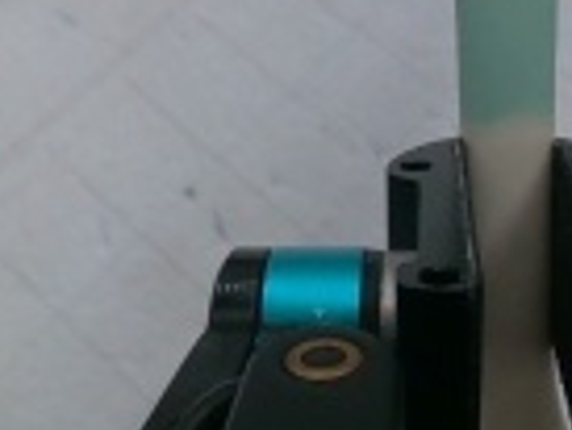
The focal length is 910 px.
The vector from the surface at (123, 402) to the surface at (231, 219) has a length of four centimetres.
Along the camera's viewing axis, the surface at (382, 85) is eighteen centimetres out.
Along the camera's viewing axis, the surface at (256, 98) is eighteen centimetres out.
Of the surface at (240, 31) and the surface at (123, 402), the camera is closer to the surface at (123, 402).
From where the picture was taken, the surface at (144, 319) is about seventeen centimetres away.
